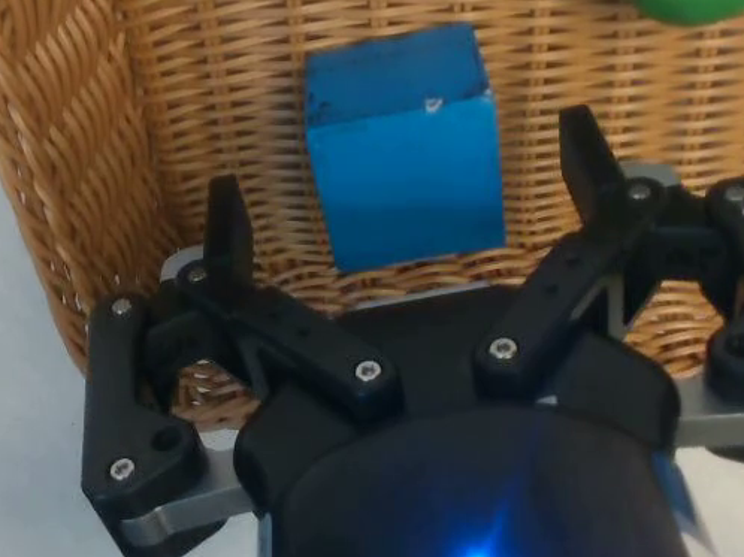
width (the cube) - 4.7 centimetres
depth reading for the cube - 22.7 centimetres
